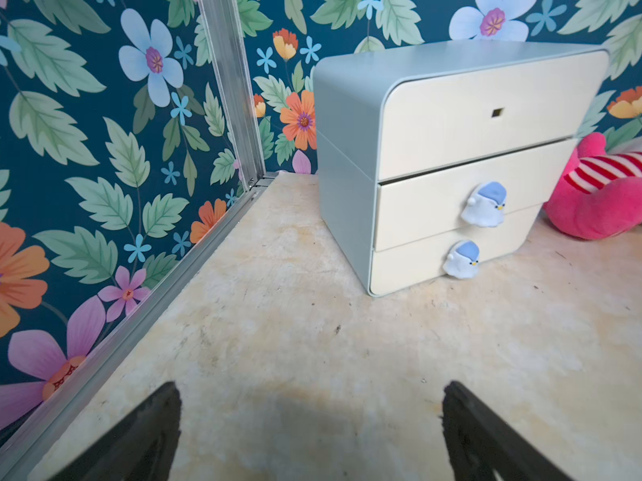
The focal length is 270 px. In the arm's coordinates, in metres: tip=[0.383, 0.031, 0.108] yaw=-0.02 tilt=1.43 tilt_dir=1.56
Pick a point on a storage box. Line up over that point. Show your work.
Storage box: at (444, 117)
Going straight down, the gripper lands: below the image
Error right in the image ≈ 0.081 m
Error up in the image ≈ 0.129 m
Image right, in the arm's axes = (cos(yaw), sin(yaw)) = (cos(-0.02), sin(-0.02)) = (1.000, -0.020)
Image up, in the arm's axes = (-sin(yaw), cos(yaw)) = (0.020, 1.000)
Move = error right · image right + error up · image up = 0.081 · (1.000, -0.020) + 0.129 · (0.020, 1.000) = (0.084, 0.127) m
New position = tip + move = (0.383, 0.031) + (0.084, 0.127) = (0.467, 0.158) m
Length of the move = √(0.084² + 0.127²) = 0.152 m
Already lined up (within 0.02 m)? 0.152 ≥ 0.02, so no
